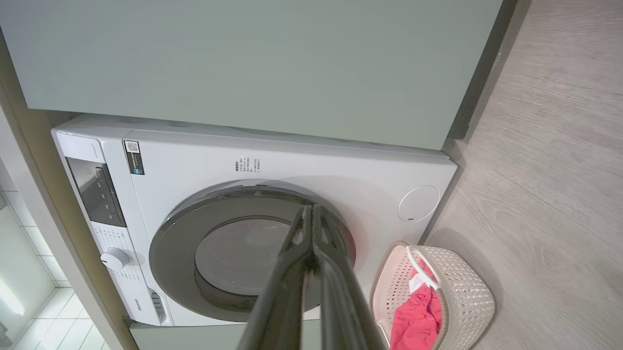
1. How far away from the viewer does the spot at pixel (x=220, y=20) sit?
360 mm
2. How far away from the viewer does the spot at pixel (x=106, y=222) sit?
512 mm
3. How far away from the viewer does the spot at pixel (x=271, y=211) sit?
523 mm
